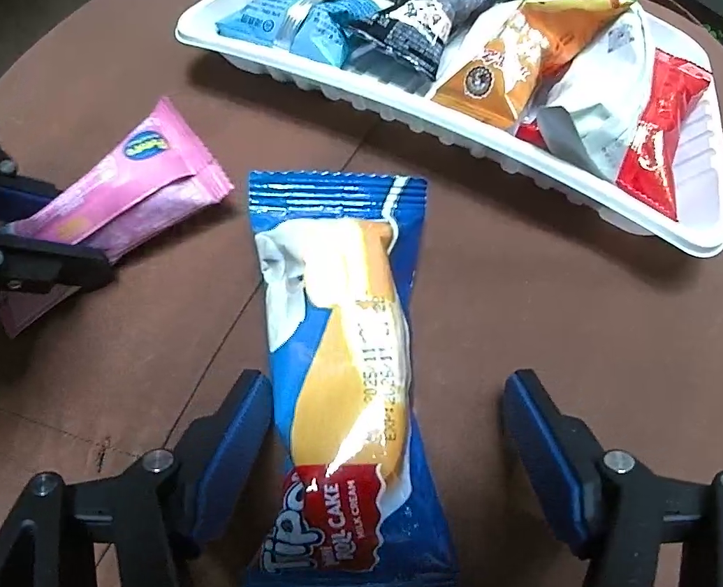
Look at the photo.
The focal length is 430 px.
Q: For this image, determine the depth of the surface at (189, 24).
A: That's 161 mm.
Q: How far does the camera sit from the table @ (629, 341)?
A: Close to 126 mm.
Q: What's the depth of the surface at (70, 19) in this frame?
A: Depth: 246 mm.
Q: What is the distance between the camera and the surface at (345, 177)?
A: Close to 123 mm.
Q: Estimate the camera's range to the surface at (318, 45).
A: The surface at (318, 45) sits about 164 mm away.
